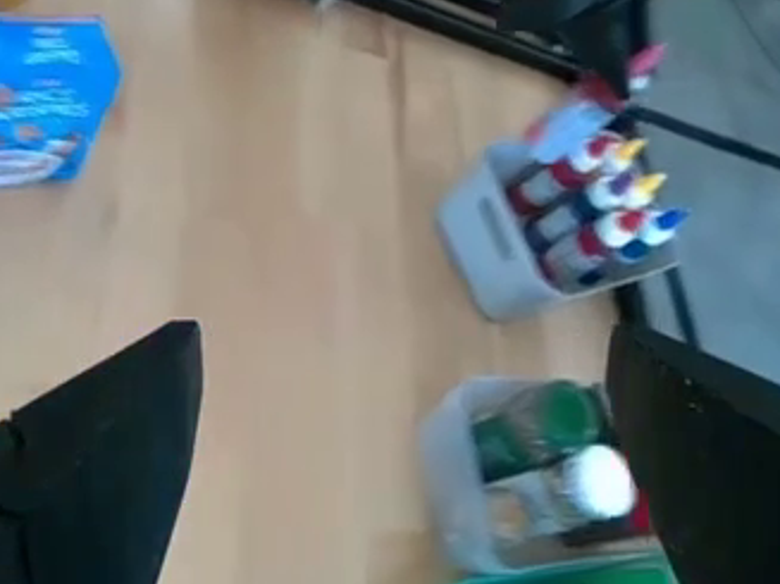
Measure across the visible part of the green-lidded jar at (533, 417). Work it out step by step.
Actual span ≈ 5.0 cm
Opposite edges: (524, 389), (549, 463)
Span in the image = √((549 − 524)² + (463 − 389)²) = 78 px
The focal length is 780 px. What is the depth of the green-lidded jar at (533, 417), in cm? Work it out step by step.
Distance from the camera = focal length × actual span ÷ span in the image = 780 × 5.0 ÷ 78 = 50.0 cm
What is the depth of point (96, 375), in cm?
8.6
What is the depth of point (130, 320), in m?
0.505
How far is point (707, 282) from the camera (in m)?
2.298
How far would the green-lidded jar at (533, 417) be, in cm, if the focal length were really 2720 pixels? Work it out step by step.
Distance from the camera = focal length × actual span ÷ span in the image = 2720 × 5.0 ÷ 78 = 174.4 cm
